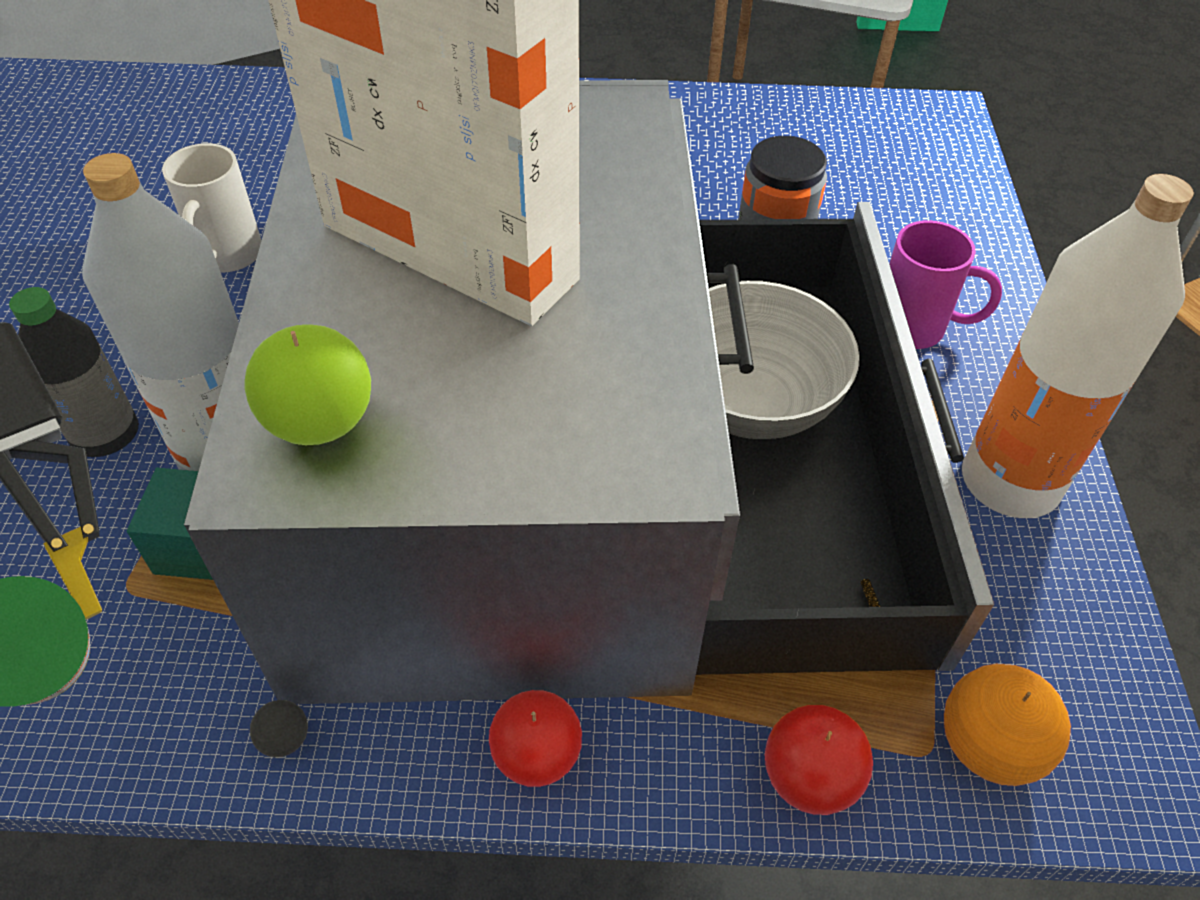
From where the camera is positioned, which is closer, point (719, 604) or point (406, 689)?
point (406, 689)

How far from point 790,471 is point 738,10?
8.446 feet

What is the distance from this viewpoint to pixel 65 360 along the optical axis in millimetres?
825

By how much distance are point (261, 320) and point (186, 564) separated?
0.784 ft

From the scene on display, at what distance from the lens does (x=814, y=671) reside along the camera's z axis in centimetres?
77.8

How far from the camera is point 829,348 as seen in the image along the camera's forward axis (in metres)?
0.93

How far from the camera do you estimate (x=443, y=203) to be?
0.66 meters

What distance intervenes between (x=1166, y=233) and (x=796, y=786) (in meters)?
0.44

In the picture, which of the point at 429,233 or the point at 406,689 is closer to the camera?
the point at 429,233

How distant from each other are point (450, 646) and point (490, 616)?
0.05 m

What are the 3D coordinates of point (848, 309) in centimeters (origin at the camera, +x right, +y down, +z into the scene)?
(23.9, -13.5, 98.4)

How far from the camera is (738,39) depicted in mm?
2758

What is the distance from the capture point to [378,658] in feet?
2.34

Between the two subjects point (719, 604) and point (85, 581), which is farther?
point (719, 604)

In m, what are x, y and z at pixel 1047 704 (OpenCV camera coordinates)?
(0.303, 0.172, 0.693)

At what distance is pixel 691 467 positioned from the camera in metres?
0.62

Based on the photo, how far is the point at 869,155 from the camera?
3.959ft
